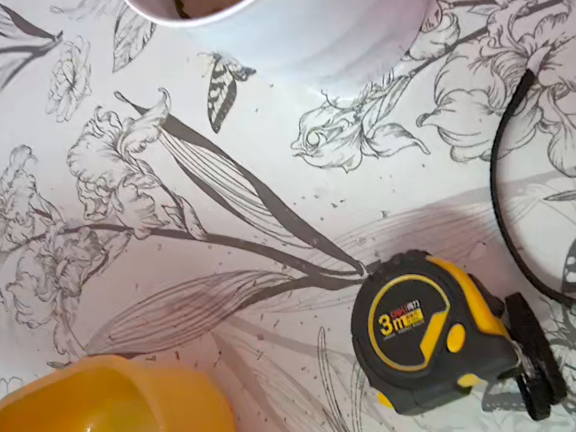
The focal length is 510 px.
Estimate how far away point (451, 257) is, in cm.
25.0
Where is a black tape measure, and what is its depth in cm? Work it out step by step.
Pixel: (441, 339)
Edges: (351, 329), (545, 337)
Size in pixels = sqrt((545 - 351)^2 + (337 - 329)^2) = 194 px
Physical size: about 8.5 cm
Distance = focal length * physical size / size in pixels = 510 * 8.5 / 194 = 22.3 cm
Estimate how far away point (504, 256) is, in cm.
23.8
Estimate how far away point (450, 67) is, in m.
0.261
